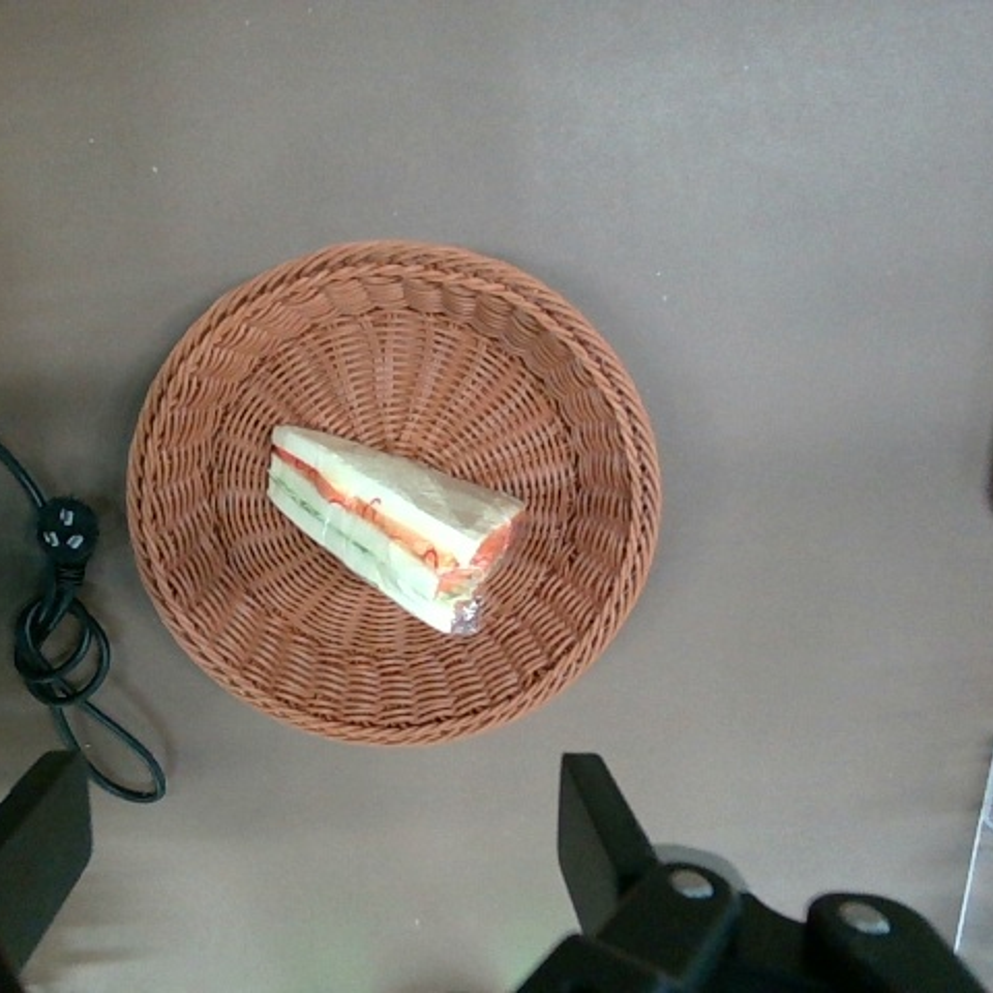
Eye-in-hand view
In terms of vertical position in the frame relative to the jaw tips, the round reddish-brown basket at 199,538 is further up.
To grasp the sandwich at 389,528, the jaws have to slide right.
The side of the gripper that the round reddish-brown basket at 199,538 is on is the left.
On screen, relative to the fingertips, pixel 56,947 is lower.
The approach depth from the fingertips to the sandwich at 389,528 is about 23.5 centimeters.
